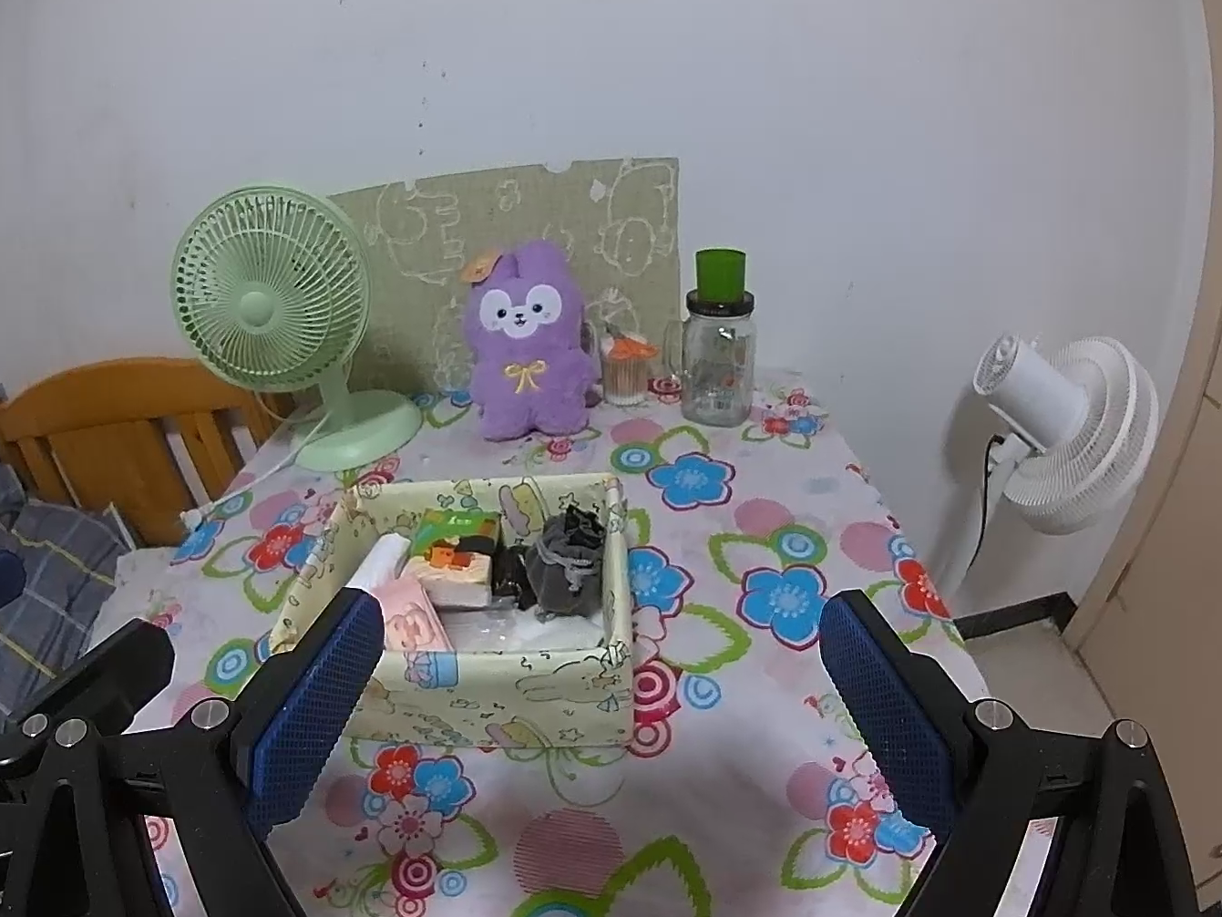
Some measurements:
To wedge a folded napkin into the gap between the white fan seen at x=1077, y=412 and the green lid, which side of the white fan seen at x=1077, y=412 should it go against, from the camera's view: left or right?
=> Left
If the purple plush is tapped gently on its left side as the camera sees it, so it shifts a bit, are the green desk fan seen at x=272, y=284 and the purple plush further apart or closer together afterwards?
=> Further apart
To get the white fan seen at x=1077, y=412 more centred, should the arm rotate the camera a bit left?
=> No
Which side of centre, right or left, is the only one the green desk fan seen at x=272, y=284 is present in?
=> Left
If the photo were rotated 180 degrees, which side of the green lid would the purple plush be on, right or left?
=> Right
